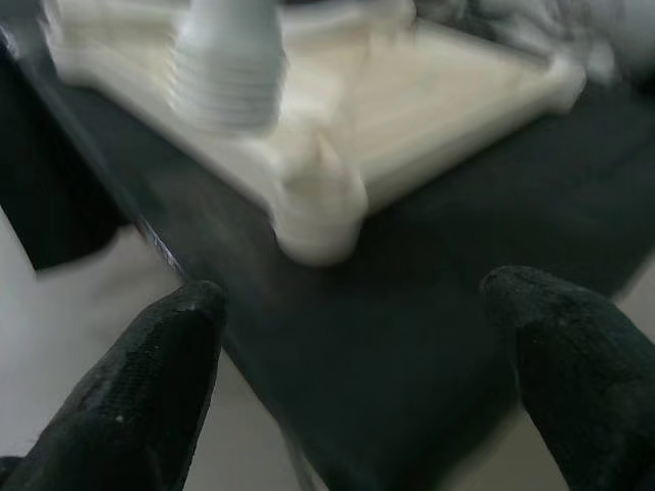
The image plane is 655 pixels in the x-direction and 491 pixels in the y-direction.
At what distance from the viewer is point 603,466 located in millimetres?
61

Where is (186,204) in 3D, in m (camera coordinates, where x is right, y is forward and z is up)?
(-0.094, 0.269, 0.024)

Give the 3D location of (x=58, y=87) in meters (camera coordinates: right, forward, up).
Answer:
(-0.254, 0.382, 0.143)

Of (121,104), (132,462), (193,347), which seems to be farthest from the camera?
(121,104)

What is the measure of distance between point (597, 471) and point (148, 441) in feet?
0.224

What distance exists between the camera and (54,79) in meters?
0.392

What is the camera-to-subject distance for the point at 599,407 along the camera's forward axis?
2.48 inches

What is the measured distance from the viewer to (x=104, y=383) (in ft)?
0.208

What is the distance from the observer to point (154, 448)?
0.063 metres

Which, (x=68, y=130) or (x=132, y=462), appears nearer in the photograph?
(x=132, y=462)

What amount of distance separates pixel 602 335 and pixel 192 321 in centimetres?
7.3

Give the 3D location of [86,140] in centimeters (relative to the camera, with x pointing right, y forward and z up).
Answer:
(-19.6, 32.8, 8.1)

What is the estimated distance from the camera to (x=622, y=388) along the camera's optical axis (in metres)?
0.061

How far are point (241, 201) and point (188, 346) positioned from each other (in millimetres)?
199

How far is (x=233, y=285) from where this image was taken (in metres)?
0.221

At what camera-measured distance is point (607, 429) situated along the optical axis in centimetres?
6.1

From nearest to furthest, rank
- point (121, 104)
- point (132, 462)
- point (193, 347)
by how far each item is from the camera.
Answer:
point (132, 462) < point (193, 347) < point (121, 104)

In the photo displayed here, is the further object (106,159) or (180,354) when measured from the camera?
(106,159)

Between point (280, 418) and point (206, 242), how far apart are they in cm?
11.3

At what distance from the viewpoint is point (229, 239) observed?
245 mm

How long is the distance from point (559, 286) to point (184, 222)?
0.224m

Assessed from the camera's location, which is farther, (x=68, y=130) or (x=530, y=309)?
(x=68, y=130)

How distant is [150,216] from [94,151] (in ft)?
0.340
